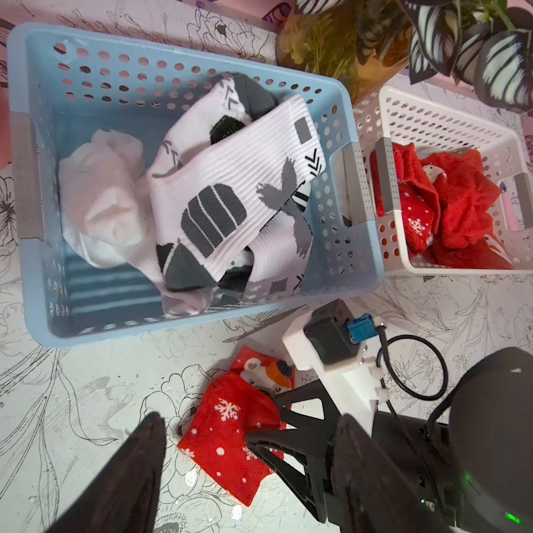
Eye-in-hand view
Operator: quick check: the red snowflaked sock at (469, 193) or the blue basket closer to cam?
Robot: Going with the blue basket.
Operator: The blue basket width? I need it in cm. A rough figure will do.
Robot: 21 cm or so.
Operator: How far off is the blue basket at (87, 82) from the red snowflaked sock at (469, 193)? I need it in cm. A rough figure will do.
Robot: 45 cm
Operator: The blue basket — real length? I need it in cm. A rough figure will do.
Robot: I'd guess 30 cm.
